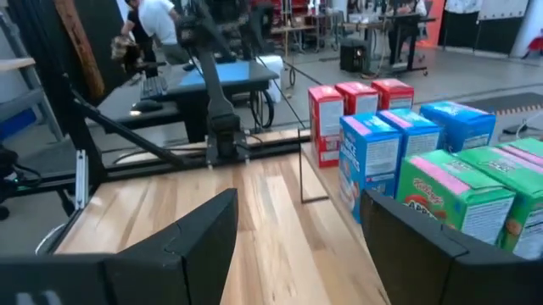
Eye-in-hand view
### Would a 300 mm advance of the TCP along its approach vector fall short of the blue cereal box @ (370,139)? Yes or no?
no

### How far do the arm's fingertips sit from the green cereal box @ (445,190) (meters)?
0.155 m

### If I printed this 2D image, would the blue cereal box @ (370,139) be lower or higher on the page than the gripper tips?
higher

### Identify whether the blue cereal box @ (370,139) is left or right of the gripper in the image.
right

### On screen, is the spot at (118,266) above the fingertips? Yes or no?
no

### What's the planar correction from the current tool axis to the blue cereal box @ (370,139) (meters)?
0.090 m right and 0.031 m down

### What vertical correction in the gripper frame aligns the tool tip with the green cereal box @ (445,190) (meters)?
0.042 m down

